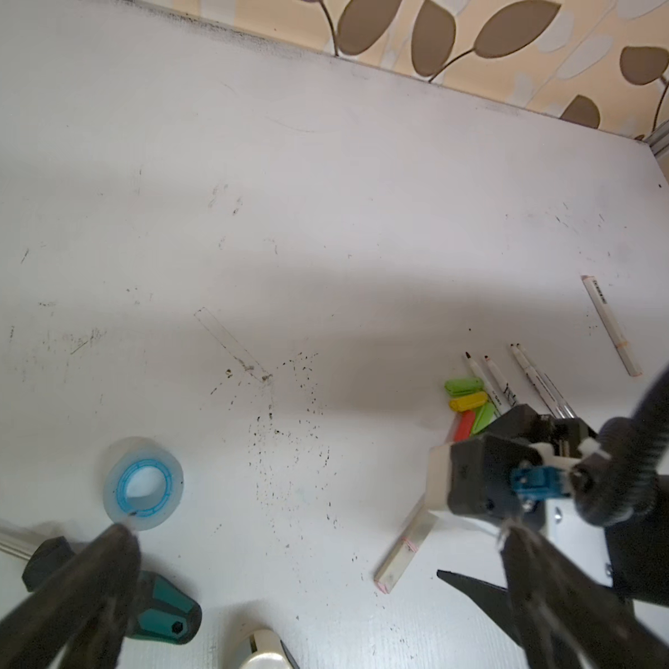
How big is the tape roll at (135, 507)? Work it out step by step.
Real size ≈ 5.0 cm
Edge pixels: (117, 463), (169, 516)
Size in pixels = √((169 - 117)² + (516 - 463)²) = 74 px
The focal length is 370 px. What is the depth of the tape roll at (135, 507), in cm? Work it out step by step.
Distance = focal length · real size / size in pixels = 370 · 5.0 / 74 = 25.0 cm
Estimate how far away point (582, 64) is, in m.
0.609
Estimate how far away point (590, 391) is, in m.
0.442
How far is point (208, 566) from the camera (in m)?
0.267
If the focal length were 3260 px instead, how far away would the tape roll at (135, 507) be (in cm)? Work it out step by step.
Distance = focal length · real size / size in pixels = 3260 · 5.0 / 74 = 220.3 cm
